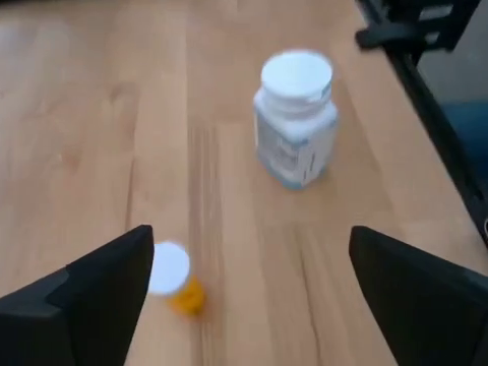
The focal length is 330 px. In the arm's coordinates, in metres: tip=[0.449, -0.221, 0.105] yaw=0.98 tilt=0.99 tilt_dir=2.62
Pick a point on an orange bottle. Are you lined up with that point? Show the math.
Orange bottle: pixel (175, 285)
Spot straight below the gripper: (255, 324)
Offset right in the image ~ -0.036 m
Offset up in the image ~ 0.003 m
Image right, in the arm's axes = (cos(yaw), sin(yaw)) = (cos(0.98), sin(0.98)) = (0.557, 0.830)
Image up, in the arm's axes = (-sin(yaw), cos(yaw)) = (-0.830, 0.557)
Move = offset right * image right + offset up * image up = -0.036 * (0.557, 0.830) + 0.003 * (-0.830, 0.557) = (-0.023, -0.028) m
Goal = tip + move = (0.449, -0.221) + (-0.023, -0.028) = (0.426, -0.249) m
Distance to move = sqrt((-0.023)**2 + (-0.028)**2) = 0.036 m
Lined up (within 0.02 m)? 0.036 >= 0.02, so no
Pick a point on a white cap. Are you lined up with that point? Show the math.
White cap: pixel (171, 265)
Spot straight below the gripper: (255, 324)
Offset right in the image ~ -0.038 m
Offset up in the image ~ 0.012 m
Image right, in the arm's axes = (cos(yaw), sin(yaw)) = (cos(0.98), sin(0.98)) = (0.557, 0.830)
Image up, in the arm's axes = (-sin(yaw), cos(yaw)) = (-0.830, 0.557)
Move = offset right * image right + offset up * image up = -0.038 * (0.557, 0.830) + 0.012 * (-0.830, 0.557) = (-0.031, -0.025) m
Goal = tip + move = (0.449, -0.221) + (-0.031, -0.025) = (0.418, -0.246) m
Distance to move = sqrt((-0.031)**2 + (-0.025)**2) = 0.040 m
Lined up (within 0.02 m)? 0.040 >= 0.02, so no
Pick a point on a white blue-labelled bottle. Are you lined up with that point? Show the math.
White blue-labelled bottle: pixel (295, 111)
Spot straight below the gripper: (255, 324)
Offset right in the image ~ 0.028 m
Offset up in the image ~ 0.091 m
Image right, in the arm's axes = (cos(yaw), sin(yaw)) = (cos(0.98), sin(0.98)) = (0.557, 0.830)
Image up, in the arm's axes = (-sin(yaw), cos(yaw)) = (-0.830, 0.557)
Move = offset right * image right + offset up * image up = 0.028 * (0.557, 0.830) + 0.091 * (-0.830, 0.557) = (-0.060, 0.074) m
Goal = tip + move = (0.449, -0.221) + (-0.060, 0.074) = (0.389, -0.147) m
Distance to move = sqrt((-0.060)**2 + 0.074**2) = 0.095 m
Lined up (within 0.02 m)? 0.095 >= 0.02, so no
